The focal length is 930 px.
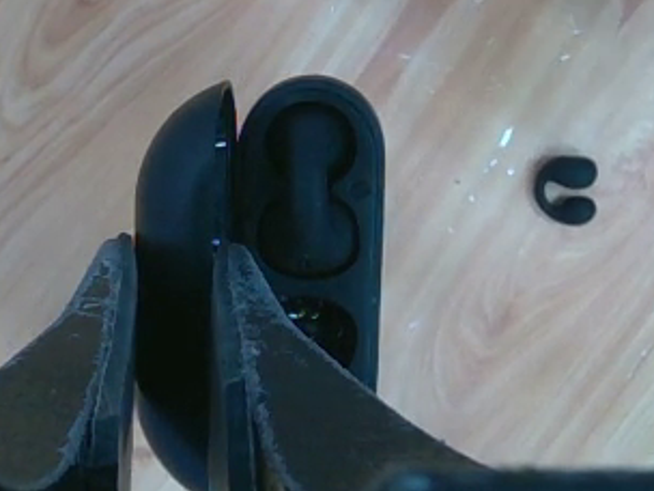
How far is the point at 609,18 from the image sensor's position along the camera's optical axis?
37.3 centimetres

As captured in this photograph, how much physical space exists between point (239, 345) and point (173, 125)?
4.7 centimetres

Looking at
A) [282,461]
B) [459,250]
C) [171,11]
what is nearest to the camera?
[282,461]

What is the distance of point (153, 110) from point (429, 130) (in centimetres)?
10.6

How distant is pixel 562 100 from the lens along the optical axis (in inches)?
14.70

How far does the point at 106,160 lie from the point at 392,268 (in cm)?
11.8

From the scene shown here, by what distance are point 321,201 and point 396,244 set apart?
22.4 centimetres

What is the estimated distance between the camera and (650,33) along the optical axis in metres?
0.38

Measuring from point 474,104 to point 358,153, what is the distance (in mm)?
229

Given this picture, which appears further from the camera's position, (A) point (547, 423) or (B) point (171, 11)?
(A) point (547, 423)

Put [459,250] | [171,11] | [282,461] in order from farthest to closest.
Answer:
[459,250], [171,11], [282,461]

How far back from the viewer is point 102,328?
0.10 m

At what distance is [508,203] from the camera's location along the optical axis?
37.5 centimetres

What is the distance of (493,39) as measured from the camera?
14.42 inches

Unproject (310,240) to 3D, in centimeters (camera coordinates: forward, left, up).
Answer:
(14.8, 0.3, 0.1)

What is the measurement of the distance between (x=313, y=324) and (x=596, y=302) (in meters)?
0.26

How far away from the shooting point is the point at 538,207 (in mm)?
374

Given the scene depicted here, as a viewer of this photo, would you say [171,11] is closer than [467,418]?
Yes

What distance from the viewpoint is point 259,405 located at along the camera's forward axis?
0.09 meters

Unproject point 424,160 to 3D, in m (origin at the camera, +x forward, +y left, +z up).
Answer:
(0.368, -0.036, 0.034)

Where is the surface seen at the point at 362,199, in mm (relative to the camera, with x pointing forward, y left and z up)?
(150, -5, 8)

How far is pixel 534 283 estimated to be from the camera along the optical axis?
38.0 centimetres
